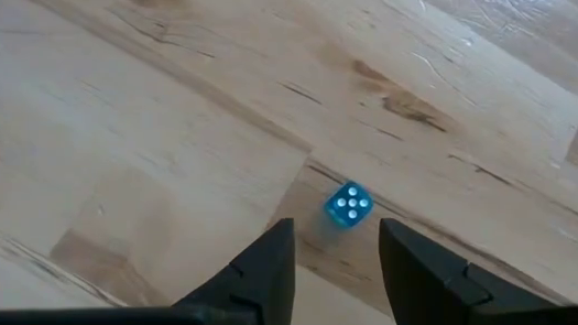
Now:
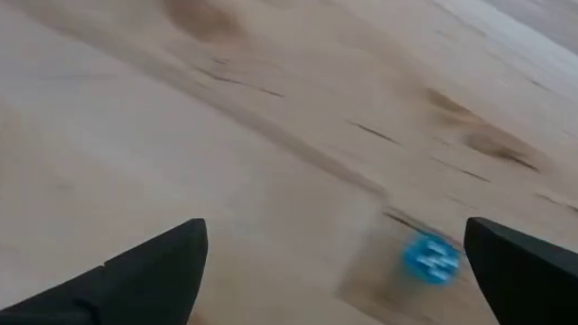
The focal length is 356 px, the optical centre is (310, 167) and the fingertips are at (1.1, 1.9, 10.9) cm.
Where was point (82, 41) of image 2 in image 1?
out of view
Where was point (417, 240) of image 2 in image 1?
[336, 191]
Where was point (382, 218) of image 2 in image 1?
[306, 171]
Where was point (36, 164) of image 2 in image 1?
out of view
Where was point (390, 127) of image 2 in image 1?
[317, 90]
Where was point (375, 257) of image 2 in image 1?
[298, 206]
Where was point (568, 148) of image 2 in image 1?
[473, 114]
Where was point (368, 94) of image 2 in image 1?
[298, 60]
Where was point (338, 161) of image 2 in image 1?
[267, 118]
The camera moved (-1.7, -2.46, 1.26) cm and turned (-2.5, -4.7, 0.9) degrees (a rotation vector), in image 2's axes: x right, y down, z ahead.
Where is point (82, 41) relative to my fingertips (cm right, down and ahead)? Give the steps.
Match in image 1: out of view, so can't triangulate
Depth ≈ 13.8 cm
Right of the camera ≈ -9.0 cm
Down from the camera ≈ -5.0 cm
From the fingertips = (right, down, depth) − fingertips = (-9.0, -5.0, 13.8) − (1.1, 1.9, 10.9) = (-10.1, -6.9, 2.9) cm
Between the fingers? no
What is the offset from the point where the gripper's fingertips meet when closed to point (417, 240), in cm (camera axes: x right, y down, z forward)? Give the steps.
Match in image 1: (336, 191)
Lens distortion: small
With the camera's turn undone = (336, 191) rotated by (2.5, 4.7, -0.9) degrees = (366, 175)
Disparity in y = 175 − 240 = -65 px
Pixels from centre = 175 − 167 = 8 px
Depth = (focal length × move down − pixels from centre × move ahead) ÷ disparity = (356 × (-2.46) − 8 × 1.26) ÷ (-65) = (-875.76 − 10.08) ÷ (-65) = -885.84 ÷ (-65) = 13.6 cm
Right of the camera = (x − centre x) × depth ÷ focal length = (417 − 310) × 13.6 ÷ 356 = 4.1 cm
Down from the camera = (y − centre y) × depth ÷ focal length = (240 − 167) × 13.6 ÷ 356 = 2.8 cm
From the fingertips = (right, down, depth) − fingertips = (4.1, 2.8, 13.6) − (1.1, 1.9, 10.9) = (3.0, 0.9, 2.7) cm
Between the fingers? no
